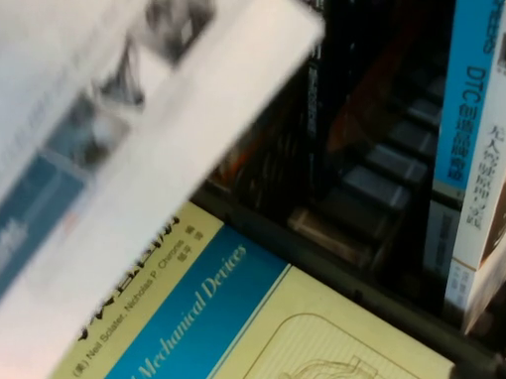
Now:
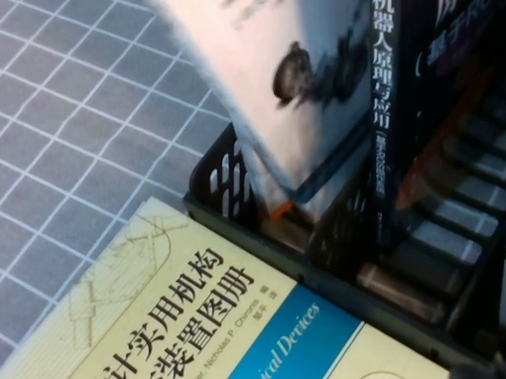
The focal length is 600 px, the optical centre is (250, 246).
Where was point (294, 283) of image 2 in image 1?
[220, 224]
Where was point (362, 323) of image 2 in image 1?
[289, 266]
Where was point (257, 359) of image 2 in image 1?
[180, 301]
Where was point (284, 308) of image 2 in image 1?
[209, 249]
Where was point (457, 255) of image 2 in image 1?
[387, 200]
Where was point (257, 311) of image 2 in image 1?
[182, 252]
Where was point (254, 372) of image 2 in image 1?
[177, 315]
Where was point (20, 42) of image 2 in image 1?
out of view
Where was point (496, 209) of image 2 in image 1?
[426, 155]
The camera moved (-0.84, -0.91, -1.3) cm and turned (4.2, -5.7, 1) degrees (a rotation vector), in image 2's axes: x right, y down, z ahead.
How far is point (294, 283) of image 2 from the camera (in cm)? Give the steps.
Match in image 1: (220, 224)
Lens distortion: small
Corrected for the turn = (220, 224) rotated by (-4.2, 5.7, -1) degrees = (280, 268)
Shift in y = 268 - 283 = -15 px
Pixels from centre = 268 - 246 = 22 px
Depth = (focal length * move down - pixels from centre * move ahead) / shift = (600 * (-0.91) - 22 * (-1.3)) / (-15) = (-546 - (-28.6)) / (-15) = -517.4 / (-15) = 34.5 cm
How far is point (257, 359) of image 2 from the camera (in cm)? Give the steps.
Match in image 1: (180, 301)
Lens distortion: small
Corrected for the turn = (180, 301) rotated by (-4.2, 5.7, -1) degrees = (241, 346)
Shift in x = 241 - 257 = -16 px
Pixels from centre = 241 - 250 = -9 px
Depth = (focal length * move right - pixels from centre * move ahead) / shift = (600 * (-0.84) - (-9) * (-1.3)) / (-16) = (-504 - 11.7) / (-16) = -515.7 / (-16) = 32.2 cm
